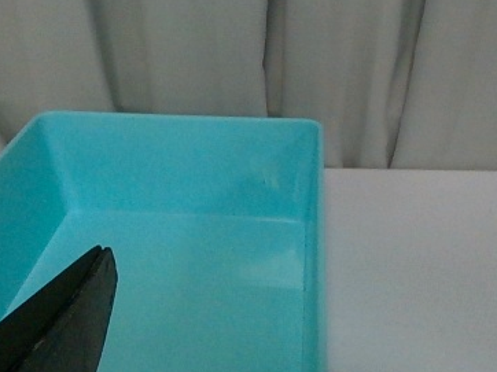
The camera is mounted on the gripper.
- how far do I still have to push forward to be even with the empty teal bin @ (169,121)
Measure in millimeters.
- 322 millimeters along the approach axis.
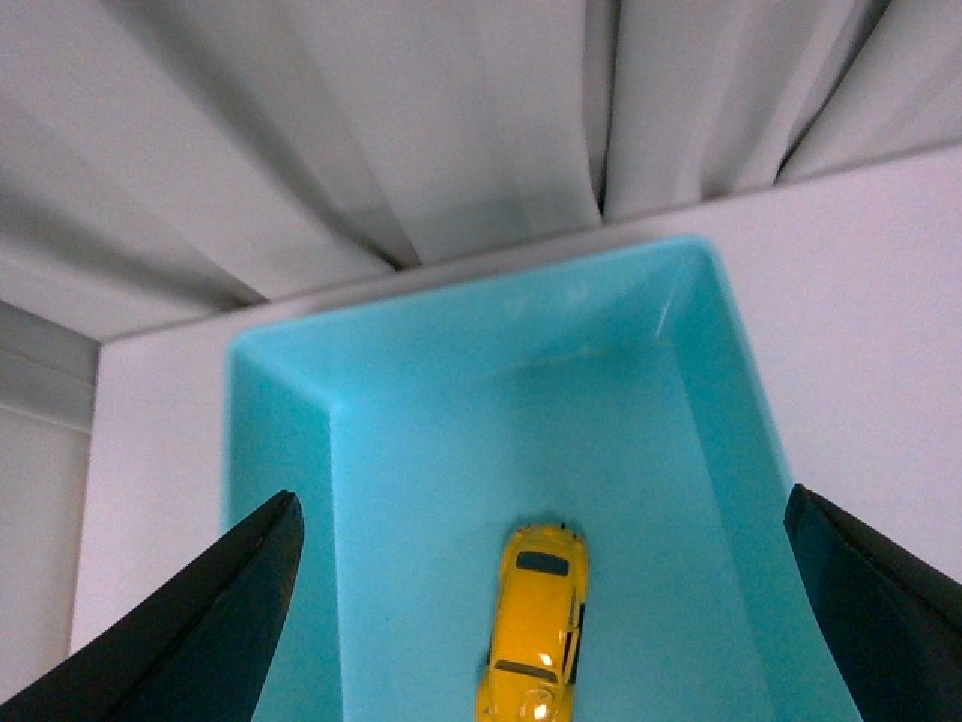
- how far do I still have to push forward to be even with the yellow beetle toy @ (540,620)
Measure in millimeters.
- 110 millimeters along the approach axis.
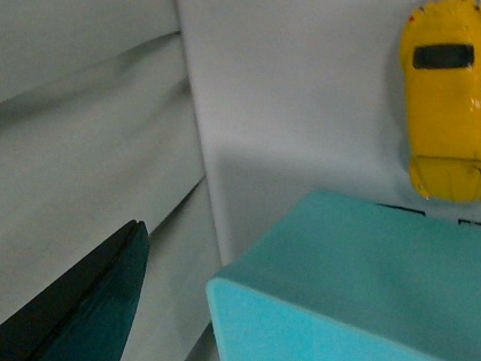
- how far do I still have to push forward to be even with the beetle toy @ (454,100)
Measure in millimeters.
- 104 millimeters along the approach axis.
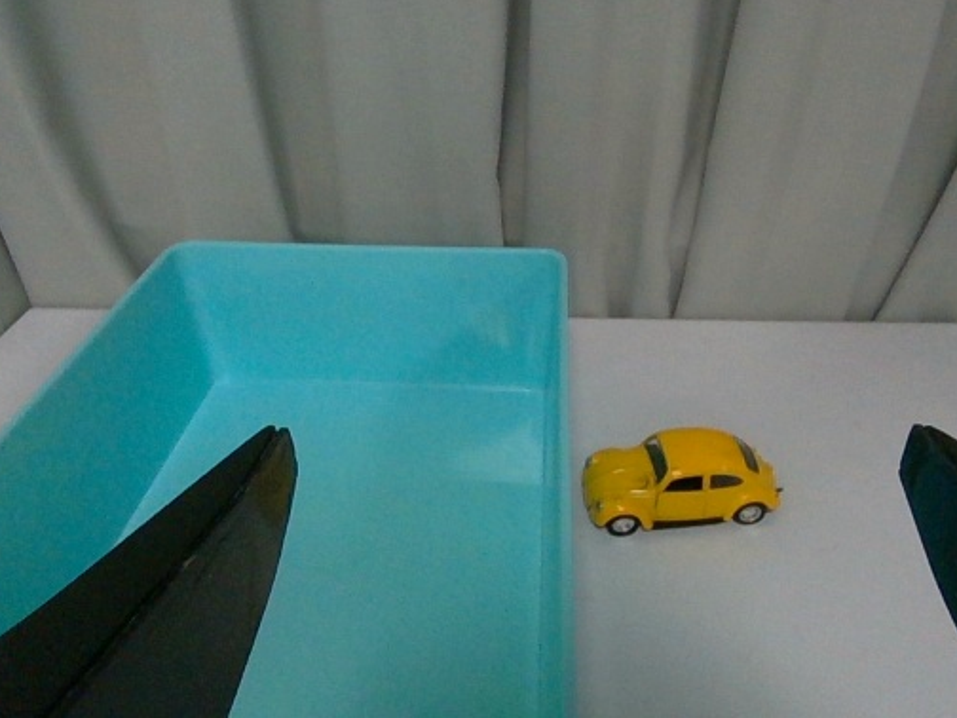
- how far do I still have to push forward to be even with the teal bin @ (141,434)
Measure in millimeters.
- 238 millimeters along the approach axis.
